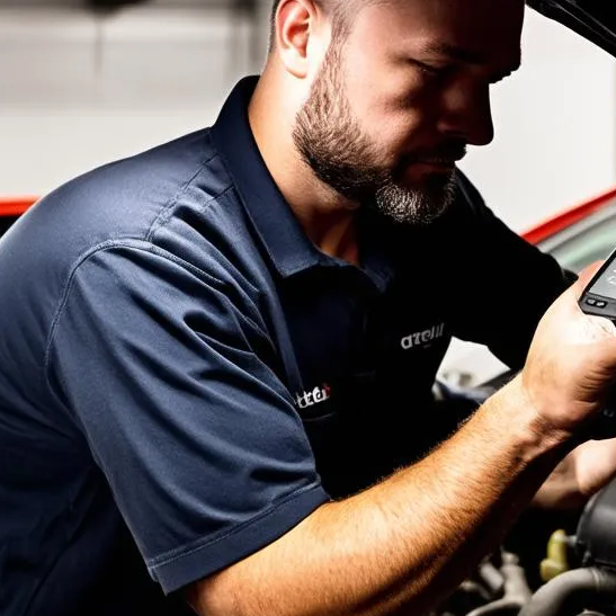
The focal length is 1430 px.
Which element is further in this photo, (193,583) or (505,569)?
(505,569)

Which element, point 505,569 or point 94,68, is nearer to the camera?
point 505,569

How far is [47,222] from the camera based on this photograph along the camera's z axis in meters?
1.41

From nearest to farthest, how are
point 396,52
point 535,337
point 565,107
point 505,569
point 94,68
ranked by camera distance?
1. point 535,337
2. point 396,52
3. point 505,569
4. point 565,107
5. point 94,68

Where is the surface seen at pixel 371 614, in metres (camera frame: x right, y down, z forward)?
(0.06, 0.27, 1.28)

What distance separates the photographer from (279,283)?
60.3 inches

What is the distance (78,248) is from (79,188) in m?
0.11

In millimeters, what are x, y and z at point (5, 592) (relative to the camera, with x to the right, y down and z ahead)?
(-324, 304, 1560)

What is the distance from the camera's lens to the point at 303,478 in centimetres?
131

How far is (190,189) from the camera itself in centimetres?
147

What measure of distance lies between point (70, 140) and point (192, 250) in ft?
21.9

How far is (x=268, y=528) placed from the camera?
1.27 m

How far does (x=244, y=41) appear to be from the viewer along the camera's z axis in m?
8.28

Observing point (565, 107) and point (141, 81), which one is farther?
point (141, 81)

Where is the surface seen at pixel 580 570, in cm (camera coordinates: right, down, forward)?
(32, 31, 171)

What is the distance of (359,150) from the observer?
148cm

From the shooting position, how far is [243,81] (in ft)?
5.41

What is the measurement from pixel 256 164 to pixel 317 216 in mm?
99

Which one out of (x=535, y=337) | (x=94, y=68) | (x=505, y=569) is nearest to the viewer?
(x=535, y=337)

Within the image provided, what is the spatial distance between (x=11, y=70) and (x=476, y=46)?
6592 mm

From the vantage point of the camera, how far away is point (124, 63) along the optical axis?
26.2ft

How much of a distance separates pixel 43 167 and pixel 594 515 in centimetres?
646
